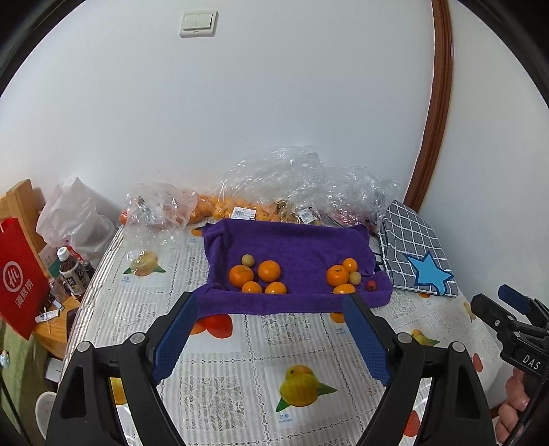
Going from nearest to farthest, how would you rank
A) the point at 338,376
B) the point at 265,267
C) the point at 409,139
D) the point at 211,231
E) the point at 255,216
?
the point at 338,376, the point at 265,267, the point at 211,231, the point at 255,216, the point at 409,139

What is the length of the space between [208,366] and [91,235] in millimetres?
479

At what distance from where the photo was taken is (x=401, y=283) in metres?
0.387

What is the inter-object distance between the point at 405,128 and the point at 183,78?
2.344 feet

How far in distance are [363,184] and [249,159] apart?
29.5 cm

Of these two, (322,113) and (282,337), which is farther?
(322,113)

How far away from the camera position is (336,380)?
237 mm

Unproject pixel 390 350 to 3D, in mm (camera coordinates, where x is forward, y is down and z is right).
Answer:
(63, 43, 46)

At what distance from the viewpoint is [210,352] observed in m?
0.255

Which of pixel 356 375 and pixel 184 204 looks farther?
pixel 184 204

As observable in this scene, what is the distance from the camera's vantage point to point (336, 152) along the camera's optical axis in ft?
1.923

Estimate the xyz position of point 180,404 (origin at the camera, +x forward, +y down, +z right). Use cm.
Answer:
(18.1, 20.5, -11.1)

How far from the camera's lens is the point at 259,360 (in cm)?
25.7

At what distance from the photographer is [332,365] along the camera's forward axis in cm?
26.0

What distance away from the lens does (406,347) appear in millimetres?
63

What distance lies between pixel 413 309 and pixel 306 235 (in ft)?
0.994

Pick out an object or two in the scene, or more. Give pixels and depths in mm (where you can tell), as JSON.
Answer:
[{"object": "small red fruit", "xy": [371, 285], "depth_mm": 378}, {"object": "blue star", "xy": [415, 261], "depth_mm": 456}, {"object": "purple towel", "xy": [292, 240], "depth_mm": 488}, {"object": "small yellow-green fruit", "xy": [247, 260], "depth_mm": 390}, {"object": "bottle", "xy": [72, 274]}, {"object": "tablecloth", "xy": [292, 343], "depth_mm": 286}]

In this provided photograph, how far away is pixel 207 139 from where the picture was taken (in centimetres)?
50.0
